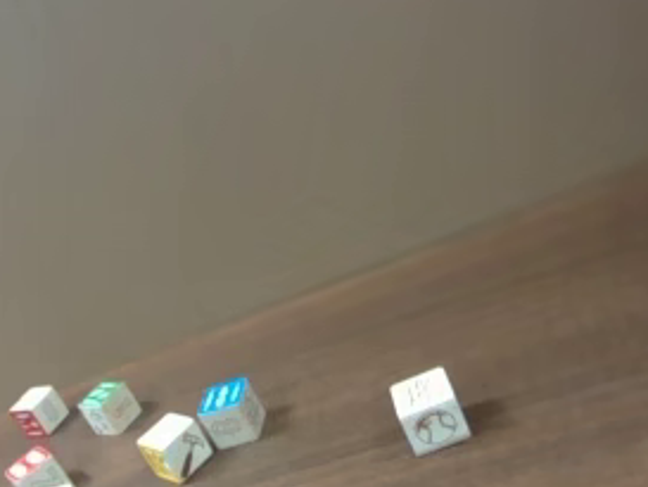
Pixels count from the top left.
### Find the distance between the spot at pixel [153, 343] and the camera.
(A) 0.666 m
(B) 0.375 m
A

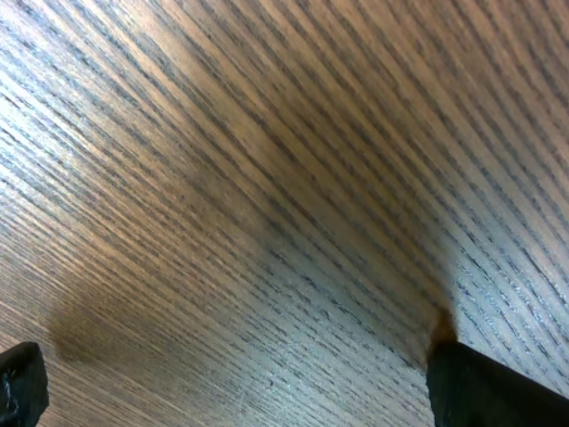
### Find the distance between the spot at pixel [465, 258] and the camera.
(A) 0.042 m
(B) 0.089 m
B

